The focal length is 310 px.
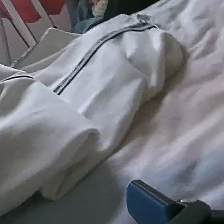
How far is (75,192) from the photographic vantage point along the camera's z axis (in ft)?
0.869

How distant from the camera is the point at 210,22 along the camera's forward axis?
444mm

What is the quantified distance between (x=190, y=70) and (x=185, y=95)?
0.172 ft

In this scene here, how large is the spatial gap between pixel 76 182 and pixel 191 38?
10.80 inches

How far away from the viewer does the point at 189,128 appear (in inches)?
11.44

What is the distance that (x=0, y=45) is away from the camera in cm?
167.0

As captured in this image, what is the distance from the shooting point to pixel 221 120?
28.1 cm

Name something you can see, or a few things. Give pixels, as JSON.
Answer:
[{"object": "pants", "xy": [55, 119]}]

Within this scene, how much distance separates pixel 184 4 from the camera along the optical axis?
1.760 ft

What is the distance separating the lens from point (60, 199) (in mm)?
262

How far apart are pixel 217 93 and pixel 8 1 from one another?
2.989ft

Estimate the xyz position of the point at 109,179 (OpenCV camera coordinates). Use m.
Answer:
(-0.002, 0.058, 0.267)

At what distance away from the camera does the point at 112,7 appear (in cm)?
109.1

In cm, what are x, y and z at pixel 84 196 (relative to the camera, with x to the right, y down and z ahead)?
(-2.2, 7.2, 25.7)
